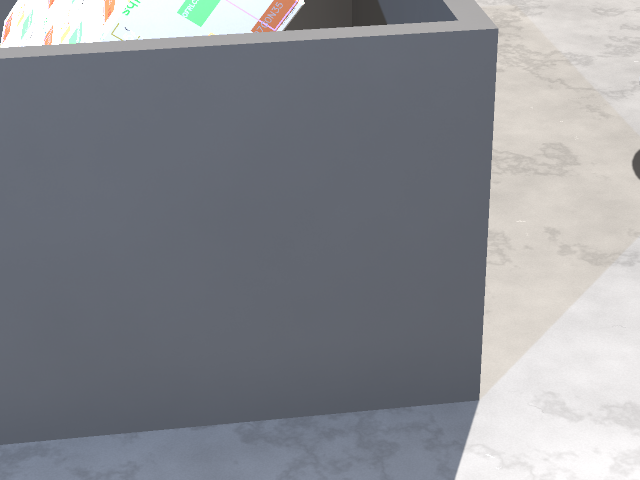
Operator: Depth of the spot at pixel (392,54) from the viewer? Report lengths in millimetres. Leave out the unit.
Robot: 447
Operator: What depth would a depth sensor at the camera report for the spot at pixel (262,108)? Report lengths in millimetres. Leave out the unit.
Robot: 451
Operator: Which is closer: the spot at pixel (558,11), the spot at pixel (176,389)?
Robot: spot at pixel (176,389)
Operator: Say the depth of the spot at pixel (20,187). Report lengths in millimetres. Leave out the unit.
Robot: 453
Operator: So how far away from us is the spot at pixel (472,261) in this picture? Report lengths in millimetres. Leave out the unit.
Robot: 494
